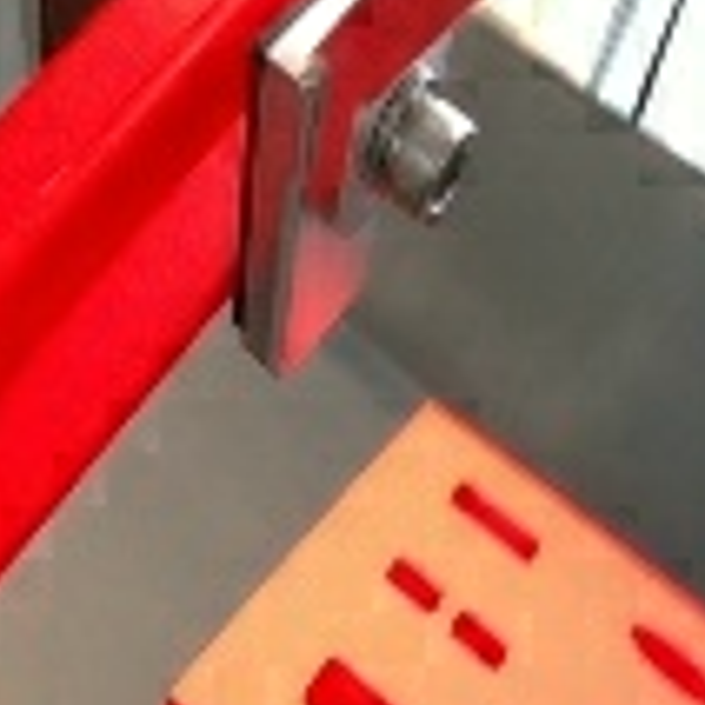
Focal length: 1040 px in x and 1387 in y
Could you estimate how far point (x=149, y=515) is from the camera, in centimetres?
40.9 centimetres
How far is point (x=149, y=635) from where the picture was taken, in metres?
0.360 metres
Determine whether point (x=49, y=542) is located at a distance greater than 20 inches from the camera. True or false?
False
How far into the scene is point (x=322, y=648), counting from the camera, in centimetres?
31.6 centimetres
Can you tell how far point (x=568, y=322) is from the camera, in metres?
0.585 metres
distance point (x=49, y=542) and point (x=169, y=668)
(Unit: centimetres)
5.8 centimetres
